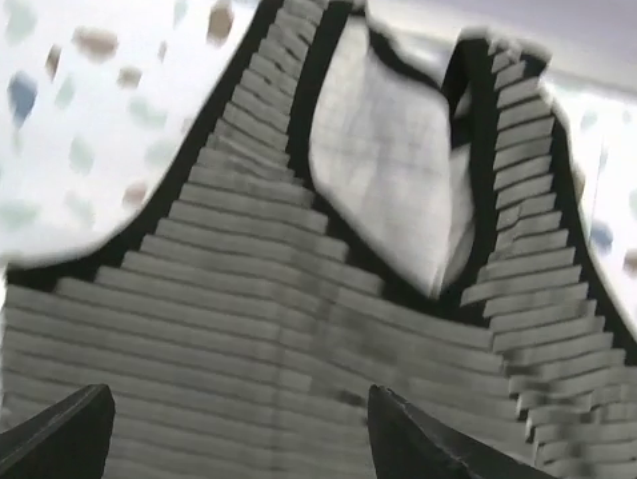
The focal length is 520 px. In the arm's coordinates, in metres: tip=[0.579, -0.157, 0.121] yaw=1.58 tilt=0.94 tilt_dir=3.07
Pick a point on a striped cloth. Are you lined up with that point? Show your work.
Striped cloth: at (232, 319)
Spot straight below the gripper: (223, 380)
Offset right in the image: about 0.004 m
Offset up in the image: about 0.030 m
Image right, in the arm's axes = (cos(yaw), sin(yaw)) = (cos(1.58), sin(1.58)) = (-0.009, 1.000)
Image up, in the arm's axes = (-sin(yaw), cos(yaw)) = (-1.000, -0.009)
Move = offset right * image right + offset up * image up = 0.004 * (-0.009, 1.000) + 0.030 * (-1.000, -0.009) = (-0.030, 0.004) m
Goal = tip + move = (0.579, -0.157) + (-0.030, 0.004) = (0.549, -0.153) m
Distance to move = sqrt((-0.030)^2 + 0.004^2) = 0.030 m
Lined up (within 0.02 m)? 0.030 >= 0.02, so no
